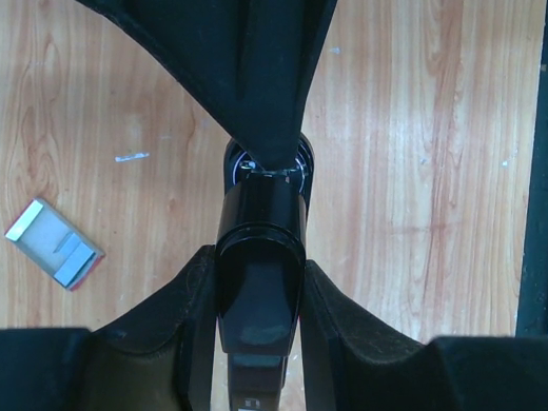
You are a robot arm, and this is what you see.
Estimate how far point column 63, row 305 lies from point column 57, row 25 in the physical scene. 21.5 centimeters.
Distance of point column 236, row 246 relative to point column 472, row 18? 27.9 centimeters.
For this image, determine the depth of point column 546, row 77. 31.5 centimeters.
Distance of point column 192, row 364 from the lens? 7.5 centimeters.
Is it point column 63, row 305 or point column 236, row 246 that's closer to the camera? Point column 236, row 246.
